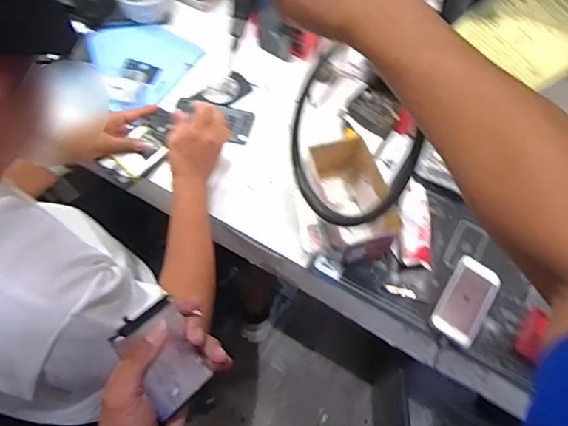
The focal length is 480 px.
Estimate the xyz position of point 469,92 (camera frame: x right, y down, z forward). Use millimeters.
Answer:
(123, -79, 313)

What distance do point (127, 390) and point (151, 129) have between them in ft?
1.893

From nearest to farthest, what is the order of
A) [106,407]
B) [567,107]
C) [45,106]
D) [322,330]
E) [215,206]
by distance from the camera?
1. [106,407]
2. [45,106]
3. [215,206]
4. [567,107]
5. [322,330]

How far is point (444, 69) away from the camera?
12.76 inches

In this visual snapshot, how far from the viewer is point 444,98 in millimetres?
323

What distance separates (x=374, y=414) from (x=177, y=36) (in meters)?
1.125

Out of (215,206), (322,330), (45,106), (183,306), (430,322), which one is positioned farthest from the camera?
(322,330)

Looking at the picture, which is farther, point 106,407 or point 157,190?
point 157,190

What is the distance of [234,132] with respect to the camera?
889mm

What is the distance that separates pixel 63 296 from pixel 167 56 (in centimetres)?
61.3

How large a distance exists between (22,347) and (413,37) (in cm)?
44.6

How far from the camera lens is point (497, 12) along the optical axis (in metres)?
0.452

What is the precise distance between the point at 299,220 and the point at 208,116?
0.222 meters

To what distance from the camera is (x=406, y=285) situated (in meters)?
0.759

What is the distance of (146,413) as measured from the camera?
369 millimetres

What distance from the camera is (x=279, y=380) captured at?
1.372 metres

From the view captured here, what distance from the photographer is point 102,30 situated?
3.214ft

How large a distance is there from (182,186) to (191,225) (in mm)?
64

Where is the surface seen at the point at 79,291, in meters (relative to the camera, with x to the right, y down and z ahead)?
(-0.211, 0.081, 0.500)

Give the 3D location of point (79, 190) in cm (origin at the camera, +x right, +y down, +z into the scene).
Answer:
(-45.5, -4.9, 108.7)

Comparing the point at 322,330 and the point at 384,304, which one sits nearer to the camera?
the point at 384,304

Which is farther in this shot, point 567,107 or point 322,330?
point 322,330

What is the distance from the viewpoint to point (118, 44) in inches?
38.15
